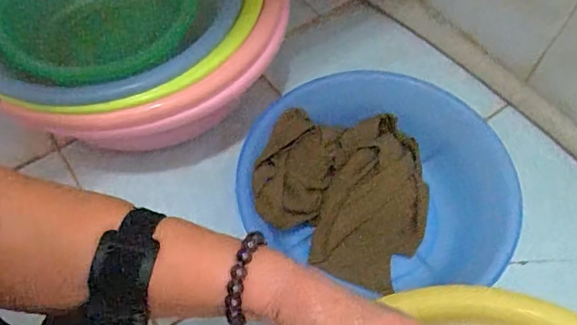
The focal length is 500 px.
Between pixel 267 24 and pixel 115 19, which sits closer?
pixel 267 24

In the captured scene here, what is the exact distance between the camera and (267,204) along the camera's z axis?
21.51 inches

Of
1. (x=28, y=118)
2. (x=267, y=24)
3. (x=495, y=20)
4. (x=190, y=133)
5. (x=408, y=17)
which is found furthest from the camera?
(x=408, y=17)

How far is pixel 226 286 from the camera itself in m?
0.299

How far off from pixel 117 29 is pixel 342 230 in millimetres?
551

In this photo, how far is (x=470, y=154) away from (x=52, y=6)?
0.671 meters

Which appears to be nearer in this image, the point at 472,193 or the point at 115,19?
the point at 472,193

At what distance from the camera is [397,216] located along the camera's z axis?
60.0cm

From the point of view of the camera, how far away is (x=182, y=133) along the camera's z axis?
2.117 feet

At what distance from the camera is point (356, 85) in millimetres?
614

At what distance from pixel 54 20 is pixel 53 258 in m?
0.640

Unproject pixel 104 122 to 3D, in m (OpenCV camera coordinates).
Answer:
(-0.196, -0.043, 0.529)

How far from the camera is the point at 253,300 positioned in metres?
0.297

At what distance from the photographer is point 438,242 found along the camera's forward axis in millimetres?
599

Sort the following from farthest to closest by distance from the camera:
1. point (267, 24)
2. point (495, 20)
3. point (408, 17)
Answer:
point (408, 17) > point (495, 20) > point (267, 24)

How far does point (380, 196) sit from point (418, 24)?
38.2cm

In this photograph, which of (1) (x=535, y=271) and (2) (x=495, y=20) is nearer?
(1) (x=535, y=271)

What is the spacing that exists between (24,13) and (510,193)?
0.741m

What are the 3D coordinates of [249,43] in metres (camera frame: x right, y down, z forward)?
(-0.045, -0.137, 0.572)

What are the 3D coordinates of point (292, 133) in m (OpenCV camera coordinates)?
(0.005, -0.034, 0.584)

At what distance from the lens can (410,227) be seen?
60.5 centimetres

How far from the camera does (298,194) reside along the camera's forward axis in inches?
22.18

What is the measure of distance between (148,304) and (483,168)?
435 millimetres
